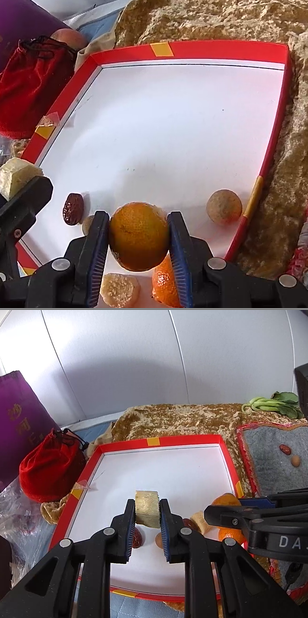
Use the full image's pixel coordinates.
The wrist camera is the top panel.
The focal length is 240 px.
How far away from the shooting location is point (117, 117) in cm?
25.5

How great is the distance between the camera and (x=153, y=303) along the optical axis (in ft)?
0.467

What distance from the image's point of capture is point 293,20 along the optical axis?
18.8 cm

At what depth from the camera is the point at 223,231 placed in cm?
14.6

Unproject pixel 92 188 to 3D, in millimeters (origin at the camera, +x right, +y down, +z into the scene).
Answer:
(-58, 33, 222)

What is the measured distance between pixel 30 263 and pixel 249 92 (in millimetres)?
258

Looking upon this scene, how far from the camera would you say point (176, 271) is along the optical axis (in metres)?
0.093

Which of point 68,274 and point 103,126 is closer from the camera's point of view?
point 68,274

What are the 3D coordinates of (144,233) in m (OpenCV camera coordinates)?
(-0.004, 0.035, 0.103)

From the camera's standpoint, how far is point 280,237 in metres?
0.127

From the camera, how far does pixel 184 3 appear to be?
11.59 inches

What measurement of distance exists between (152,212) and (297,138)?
4.45 inches

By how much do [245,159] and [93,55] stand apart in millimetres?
253

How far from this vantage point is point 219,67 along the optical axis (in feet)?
0.703

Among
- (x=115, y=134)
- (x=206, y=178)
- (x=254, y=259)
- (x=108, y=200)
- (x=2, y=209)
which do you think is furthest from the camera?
(x=115, y=134)

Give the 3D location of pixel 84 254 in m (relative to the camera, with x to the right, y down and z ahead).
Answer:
(-0.026, 0.038, 0.084)

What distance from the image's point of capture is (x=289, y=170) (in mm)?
142

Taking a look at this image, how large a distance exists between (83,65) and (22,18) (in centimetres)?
23.7

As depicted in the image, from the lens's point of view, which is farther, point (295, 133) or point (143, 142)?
point (143, 142)

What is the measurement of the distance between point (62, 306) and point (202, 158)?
143 mm

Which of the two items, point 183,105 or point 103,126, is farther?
point 103,126

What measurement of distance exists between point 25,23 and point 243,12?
408 millimetres

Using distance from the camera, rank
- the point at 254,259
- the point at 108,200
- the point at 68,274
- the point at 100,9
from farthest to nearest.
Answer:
1. the point at 100,9
2. the point at 108,200
3. the point at 254,259
4. the point at 68,274
